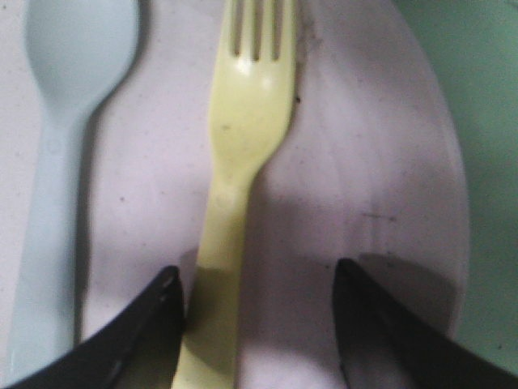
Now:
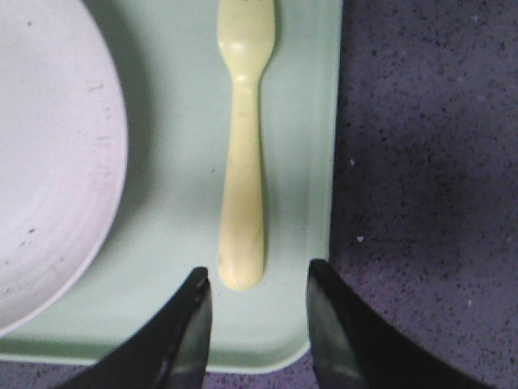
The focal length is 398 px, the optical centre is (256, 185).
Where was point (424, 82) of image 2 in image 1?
out of view
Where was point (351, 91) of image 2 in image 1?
out of view
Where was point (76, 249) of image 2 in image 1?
out of view
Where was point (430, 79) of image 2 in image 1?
out of view
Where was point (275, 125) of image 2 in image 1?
out of view
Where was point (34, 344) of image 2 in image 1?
out of view
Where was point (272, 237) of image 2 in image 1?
out of view
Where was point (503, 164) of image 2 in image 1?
out of view
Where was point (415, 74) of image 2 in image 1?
out of view
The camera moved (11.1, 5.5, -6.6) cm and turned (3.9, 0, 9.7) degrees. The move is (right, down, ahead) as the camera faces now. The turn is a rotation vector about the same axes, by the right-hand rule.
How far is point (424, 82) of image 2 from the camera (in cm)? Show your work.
Match in image 1: out of view, so can't triangulate
Estimated depth ≈ 19.2 cm
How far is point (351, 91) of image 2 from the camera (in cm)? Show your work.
Match in image 1: out of view, so can't triangulate
Estimated depth ≈ 19.3 cm
